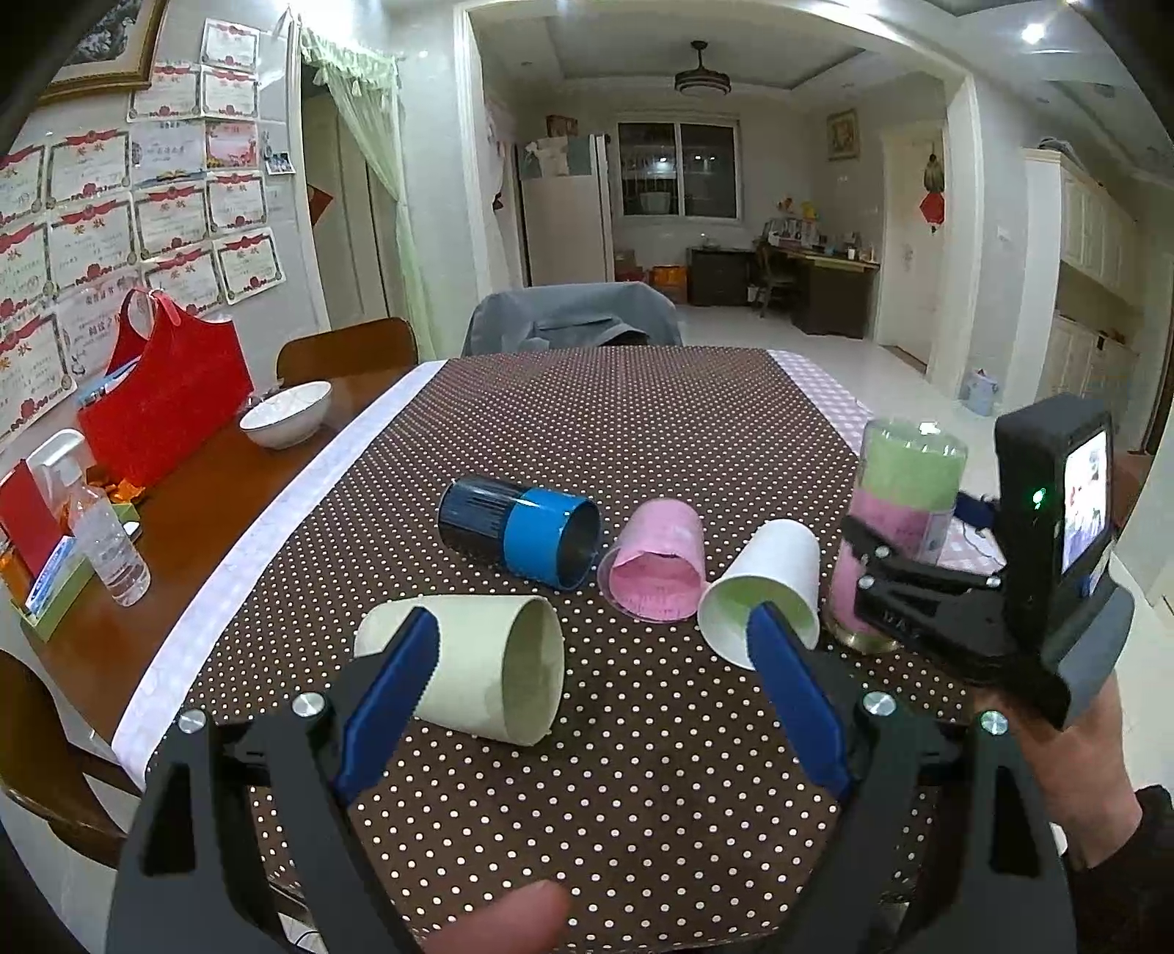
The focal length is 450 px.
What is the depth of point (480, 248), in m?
2.088
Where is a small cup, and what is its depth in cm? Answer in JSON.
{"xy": [654, 571], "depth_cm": 28.9}
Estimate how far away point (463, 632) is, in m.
0.199
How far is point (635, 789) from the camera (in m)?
0.196
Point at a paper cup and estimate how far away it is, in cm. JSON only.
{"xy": [495, 684], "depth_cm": 18.1}
